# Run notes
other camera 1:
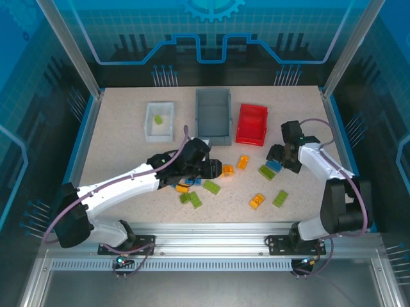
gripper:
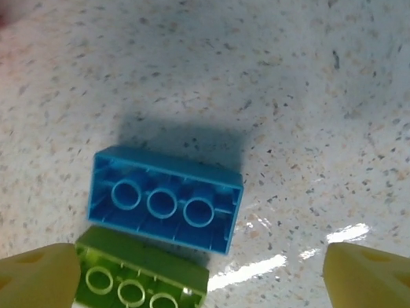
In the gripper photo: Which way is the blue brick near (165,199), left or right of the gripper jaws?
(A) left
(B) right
(A) left
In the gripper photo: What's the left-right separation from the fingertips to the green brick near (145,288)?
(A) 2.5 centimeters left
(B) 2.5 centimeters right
(A) 2.5 centimeters left
